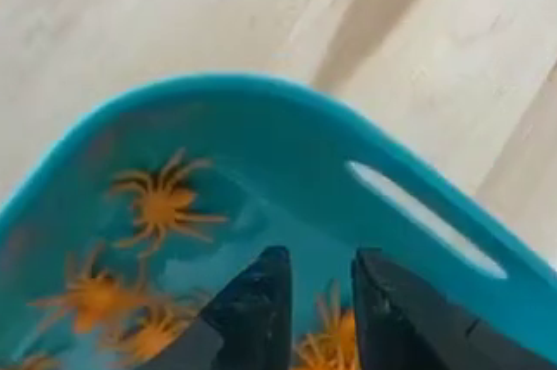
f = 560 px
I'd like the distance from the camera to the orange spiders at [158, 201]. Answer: approximately 16.3 cm
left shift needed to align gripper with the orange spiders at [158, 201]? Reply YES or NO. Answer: YES
